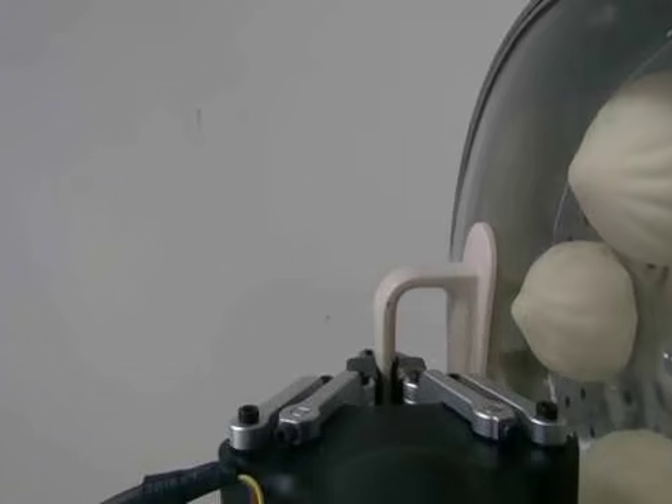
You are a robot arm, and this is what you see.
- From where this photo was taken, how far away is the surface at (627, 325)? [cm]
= 24.1
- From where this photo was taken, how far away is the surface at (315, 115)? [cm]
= 48.3
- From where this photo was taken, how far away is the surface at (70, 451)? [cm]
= 58.6
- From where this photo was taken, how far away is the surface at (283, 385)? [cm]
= 54.7
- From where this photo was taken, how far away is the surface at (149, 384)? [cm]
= 55.9
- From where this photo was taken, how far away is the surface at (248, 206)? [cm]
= 50.8
